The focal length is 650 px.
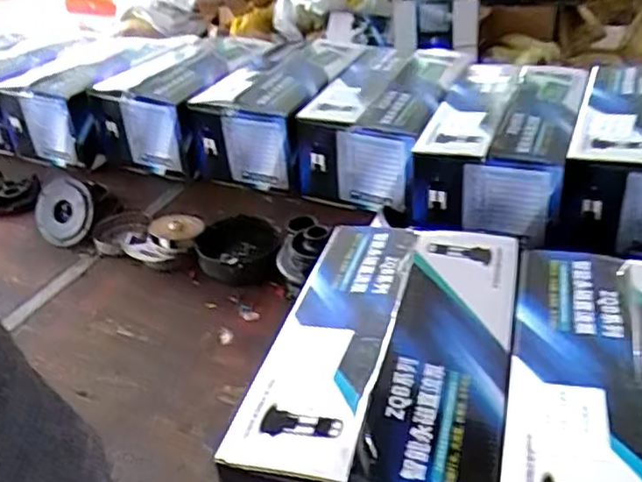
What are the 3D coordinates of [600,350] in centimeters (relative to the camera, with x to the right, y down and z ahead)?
(27.2, 10.6, 63.6)

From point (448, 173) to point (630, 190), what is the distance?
0.27 m

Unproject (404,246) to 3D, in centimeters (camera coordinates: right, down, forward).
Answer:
(10.4, 0.7, 81.4)

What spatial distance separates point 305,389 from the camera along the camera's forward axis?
0.61 meters

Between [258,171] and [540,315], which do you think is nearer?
[540,315]

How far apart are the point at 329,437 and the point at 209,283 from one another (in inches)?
21.22

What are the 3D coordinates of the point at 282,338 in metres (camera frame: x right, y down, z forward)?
(-0.040, 0.102, 0.681)

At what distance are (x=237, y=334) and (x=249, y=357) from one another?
0.06 metres

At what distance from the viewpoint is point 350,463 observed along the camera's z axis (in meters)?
0.54

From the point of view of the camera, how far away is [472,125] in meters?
1.16

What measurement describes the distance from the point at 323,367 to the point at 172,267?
1.715 ft

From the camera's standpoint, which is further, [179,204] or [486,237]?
[179,204]

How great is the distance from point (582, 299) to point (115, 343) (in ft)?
2.14

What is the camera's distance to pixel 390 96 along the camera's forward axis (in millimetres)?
1215

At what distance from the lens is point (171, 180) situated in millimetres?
1326

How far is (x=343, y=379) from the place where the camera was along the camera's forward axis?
614 millimetres

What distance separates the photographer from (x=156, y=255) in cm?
107.2

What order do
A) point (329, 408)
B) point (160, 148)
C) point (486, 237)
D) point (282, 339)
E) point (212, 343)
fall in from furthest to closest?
1. point (160, 148)
2. point (212, 343)
3. point (486, 237)
4. point (282, 339)
5. point (329, 408)

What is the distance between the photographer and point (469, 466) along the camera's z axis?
1.739 ft

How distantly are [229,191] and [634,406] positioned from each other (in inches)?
34.91

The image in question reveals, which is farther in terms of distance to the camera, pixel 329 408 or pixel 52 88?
pixel 52 88

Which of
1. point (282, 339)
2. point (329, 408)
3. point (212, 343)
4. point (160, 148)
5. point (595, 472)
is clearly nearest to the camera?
point (595, 472)

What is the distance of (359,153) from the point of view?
1128mm
